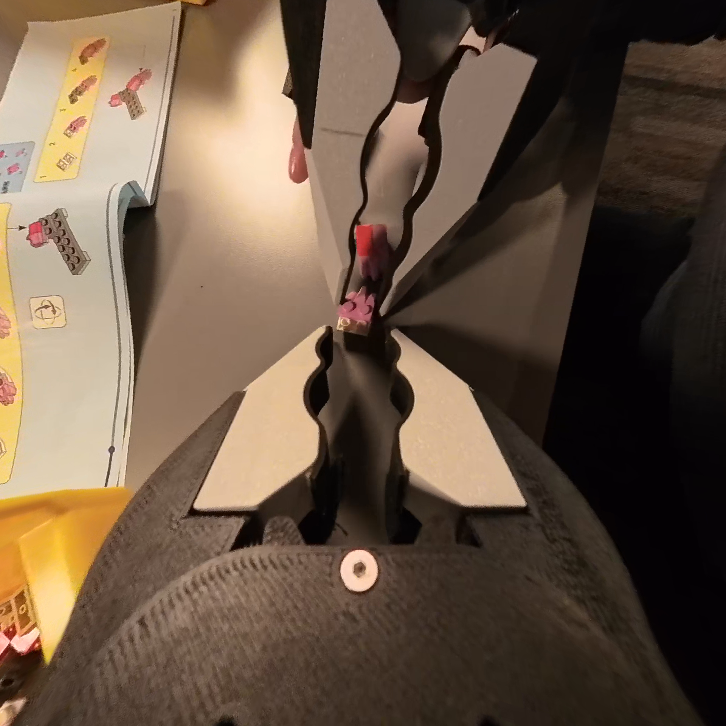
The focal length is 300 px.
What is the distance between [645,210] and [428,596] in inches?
53.66

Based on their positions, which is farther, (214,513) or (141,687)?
(214,513)

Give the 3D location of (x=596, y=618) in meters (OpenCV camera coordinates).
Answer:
(0.037, 0.040, 0.048)

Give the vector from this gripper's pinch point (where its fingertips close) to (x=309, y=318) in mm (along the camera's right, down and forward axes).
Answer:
(-28, -8, 8)

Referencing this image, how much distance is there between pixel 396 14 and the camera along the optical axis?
0.10 m

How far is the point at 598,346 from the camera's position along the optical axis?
0.802 feet

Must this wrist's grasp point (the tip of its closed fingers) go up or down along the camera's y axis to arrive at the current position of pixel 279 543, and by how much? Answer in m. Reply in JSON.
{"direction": "down", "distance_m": 0.049}

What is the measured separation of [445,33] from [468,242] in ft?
0.27

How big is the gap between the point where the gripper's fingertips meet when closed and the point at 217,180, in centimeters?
13.9

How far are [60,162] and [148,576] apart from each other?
0.28 metres

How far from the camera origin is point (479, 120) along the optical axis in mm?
104

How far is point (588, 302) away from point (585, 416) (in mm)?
103

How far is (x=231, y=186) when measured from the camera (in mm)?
187

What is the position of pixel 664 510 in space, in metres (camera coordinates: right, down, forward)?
(0.181, 0.089, 0.183)

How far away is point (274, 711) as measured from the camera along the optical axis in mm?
37

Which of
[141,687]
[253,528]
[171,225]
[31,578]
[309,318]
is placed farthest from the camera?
[171,225]

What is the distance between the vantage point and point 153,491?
6.6 centimetres

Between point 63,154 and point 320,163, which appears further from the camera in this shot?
point 63,154

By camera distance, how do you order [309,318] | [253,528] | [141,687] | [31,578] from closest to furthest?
[141,687], [253,528], [31,578], [309,318]

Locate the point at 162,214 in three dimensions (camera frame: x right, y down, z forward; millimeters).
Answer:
(-121, -90, 184)

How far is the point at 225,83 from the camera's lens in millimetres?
214

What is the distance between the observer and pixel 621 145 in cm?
103.1

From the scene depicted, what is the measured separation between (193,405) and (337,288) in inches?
3.57

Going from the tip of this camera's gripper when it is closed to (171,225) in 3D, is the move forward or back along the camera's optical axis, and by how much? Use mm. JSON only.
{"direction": "forward", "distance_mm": 30}

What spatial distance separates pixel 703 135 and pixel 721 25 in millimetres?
1372

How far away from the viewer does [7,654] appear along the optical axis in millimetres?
115
